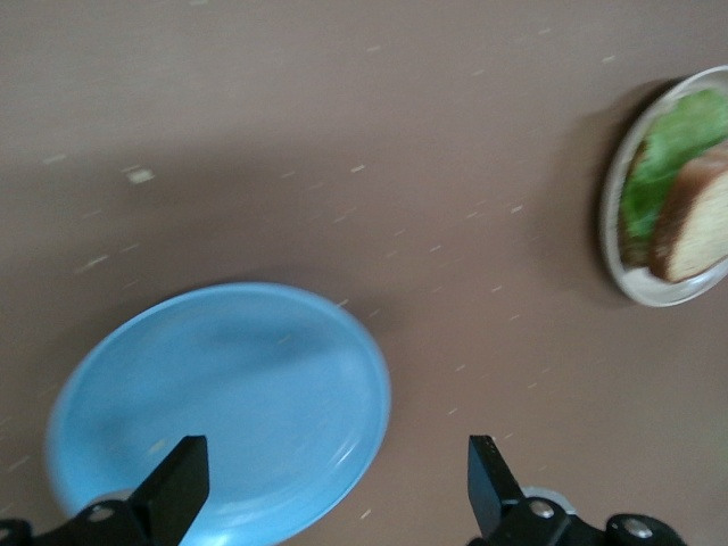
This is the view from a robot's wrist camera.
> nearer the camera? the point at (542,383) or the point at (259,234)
The point at (259,234)
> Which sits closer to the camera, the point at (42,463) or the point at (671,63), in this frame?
The point at (42,463)
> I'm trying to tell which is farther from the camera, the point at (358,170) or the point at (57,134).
The point at (358,170)
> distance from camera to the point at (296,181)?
~26.8 cm
